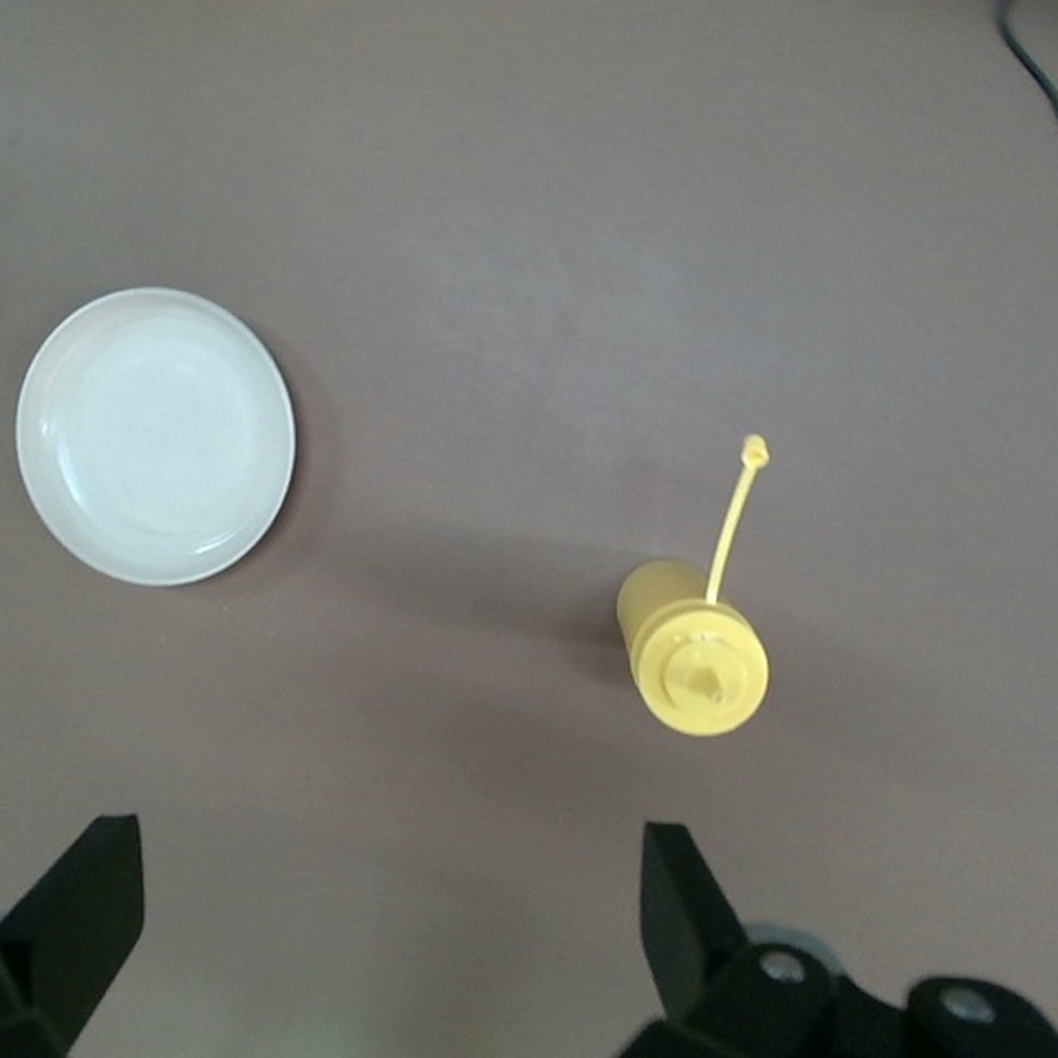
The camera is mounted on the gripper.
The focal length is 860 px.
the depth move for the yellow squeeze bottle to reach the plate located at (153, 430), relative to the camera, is farther
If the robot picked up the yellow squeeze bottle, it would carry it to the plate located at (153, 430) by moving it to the left in the frame.
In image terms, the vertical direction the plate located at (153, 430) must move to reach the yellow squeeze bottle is down.
